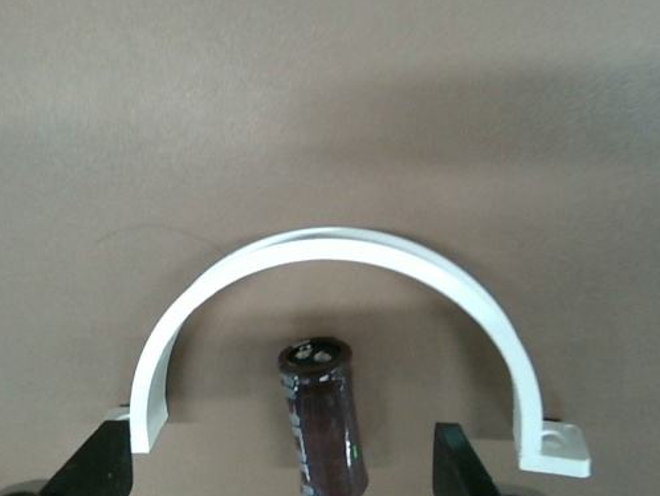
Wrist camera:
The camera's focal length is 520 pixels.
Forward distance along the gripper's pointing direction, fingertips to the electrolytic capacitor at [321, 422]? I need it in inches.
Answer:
It's 1.2 inches.
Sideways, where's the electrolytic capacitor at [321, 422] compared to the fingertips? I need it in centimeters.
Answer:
Looks like 1.3 centimeters right.
